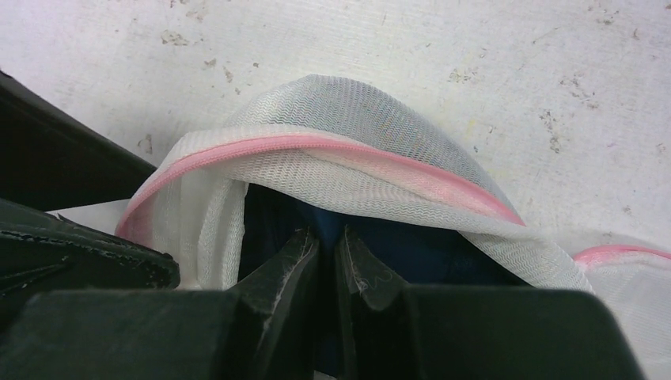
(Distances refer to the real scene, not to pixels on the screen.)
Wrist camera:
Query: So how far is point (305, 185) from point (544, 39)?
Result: 213 mm
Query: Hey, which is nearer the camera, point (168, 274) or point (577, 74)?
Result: Point (168, 274)
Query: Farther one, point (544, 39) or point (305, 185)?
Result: Point (544, 39)
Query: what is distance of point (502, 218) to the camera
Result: 124 mm
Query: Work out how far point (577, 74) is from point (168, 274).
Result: 267 mm
